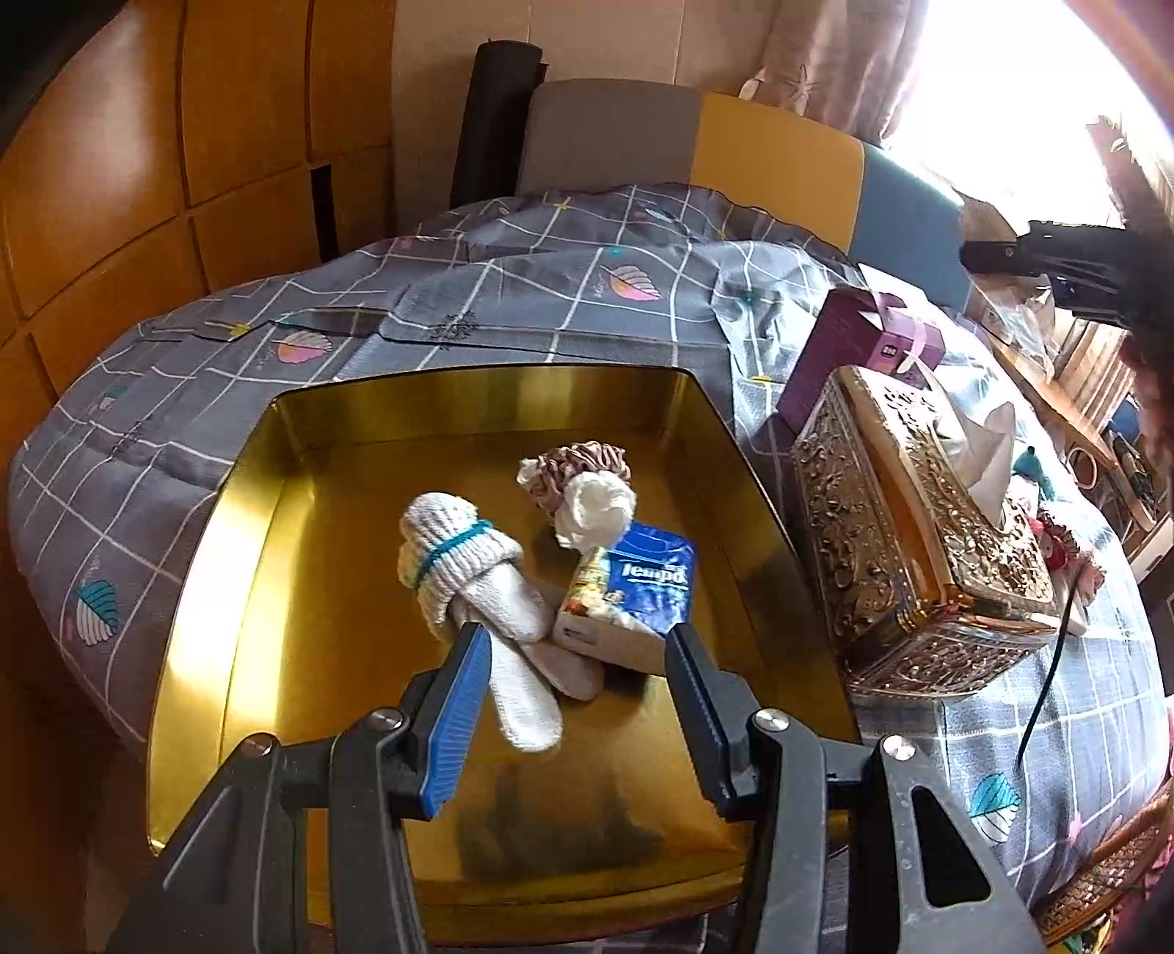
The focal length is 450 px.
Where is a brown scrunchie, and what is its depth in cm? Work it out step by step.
Position in the image: (544, 475)
Endpoints: (529, 493), (623, 449)
Apparent size = √((623 − 529)² + (493 − 449)²) = 104 px
Physical size ≈ 5.3 cm
Distance = focal length × physical size / apparent size = 450 × 5.3 / 104 = 22.9 cm
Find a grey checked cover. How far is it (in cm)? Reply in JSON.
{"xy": [679, 276], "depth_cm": 50.3}
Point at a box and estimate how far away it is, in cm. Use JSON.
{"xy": [870, 329], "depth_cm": 24.1}
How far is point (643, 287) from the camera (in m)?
0.491
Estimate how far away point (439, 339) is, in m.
0.387
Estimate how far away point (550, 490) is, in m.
0.224
